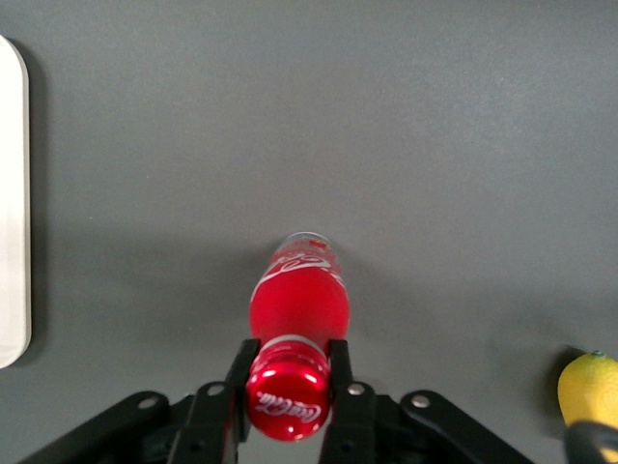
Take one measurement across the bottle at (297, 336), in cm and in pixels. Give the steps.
True span ≈ 3.7 cm
Opposite edges: (252, 334), (339, 338)
Span in pixels = sqrt((339 - 252)^2 + (338 - 334)^2) = 87 px
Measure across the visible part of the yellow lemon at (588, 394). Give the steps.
True span ≈ 4.8 cm
Opposite edges: (588, 354), (588, 420)
Span in pixels = 420 - 354 = 66 px
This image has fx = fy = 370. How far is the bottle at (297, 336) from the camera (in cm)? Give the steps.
Depth = focal length * true span / span in pixels = 370 * 3.7 / 87 = 15.7 cm
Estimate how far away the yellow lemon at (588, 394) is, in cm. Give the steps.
Depth = focal length * true span / span in pixels = 370 * 4.8 / 66 = 26.9 cm
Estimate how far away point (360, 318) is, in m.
0.30
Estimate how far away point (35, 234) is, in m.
0.29
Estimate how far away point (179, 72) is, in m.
0.27
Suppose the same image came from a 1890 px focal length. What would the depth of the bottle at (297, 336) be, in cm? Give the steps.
Depth = focal length * true span / span in pixels = 1890 * 3.7 / 87 = 80.4 cm
